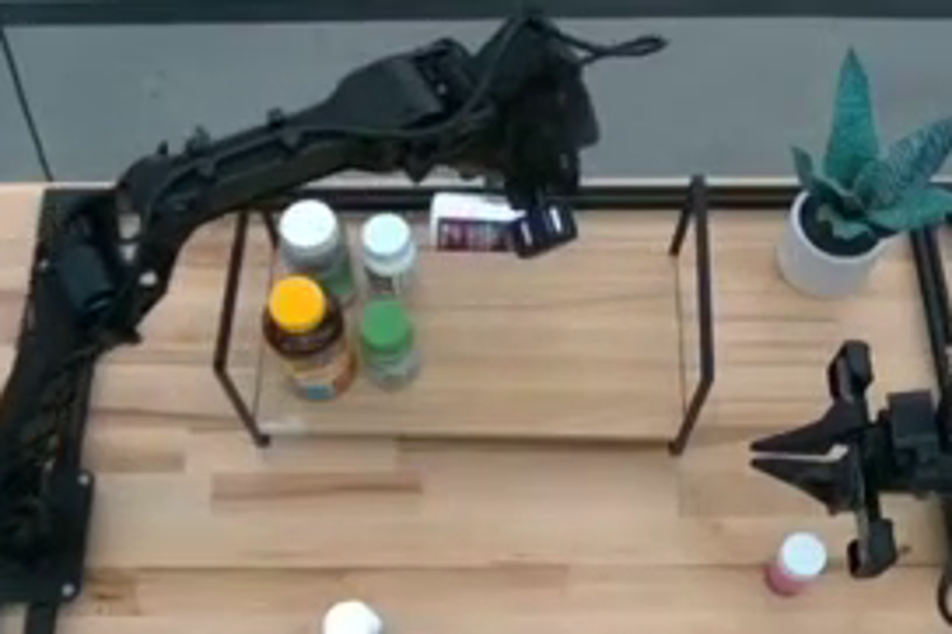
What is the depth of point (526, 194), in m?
0.950
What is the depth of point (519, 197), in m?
0.961
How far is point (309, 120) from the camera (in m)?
0.783
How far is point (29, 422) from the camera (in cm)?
84.9
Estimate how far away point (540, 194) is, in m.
0.959
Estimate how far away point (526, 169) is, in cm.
93.7
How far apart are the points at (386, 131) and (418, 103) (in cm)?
3.2
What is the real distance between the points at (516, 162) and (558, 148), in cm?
3.6
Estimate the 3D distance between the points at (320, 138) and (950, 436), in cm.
52.1
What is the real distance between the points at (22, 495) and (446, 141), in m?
0.452
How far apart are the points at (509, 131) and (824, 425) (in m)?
0.339
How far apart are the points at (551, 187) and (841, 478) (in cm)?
33.6
